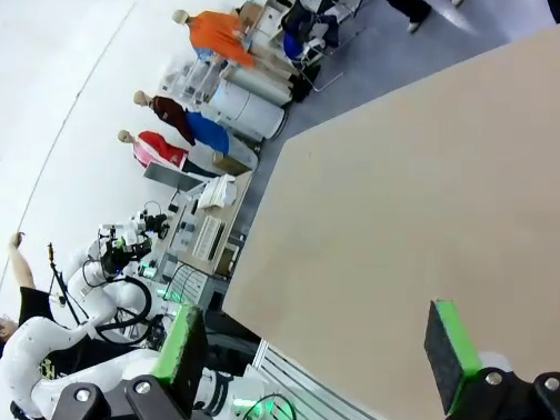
less depth (pixel [296, 98] vs pixel [427, 6]):
pixel [427, 6]
depth reading for pixel [206, 280]:
6.0 feet
pixel [469, 111]/pixel [132, 112] farther from lens:
pixel [132, 112]
sensor-to-pixel [305, 331] distance:
2.5 feet
pixel [206, 280] ↔ pixel [132, 112] distance:
7.8 feet
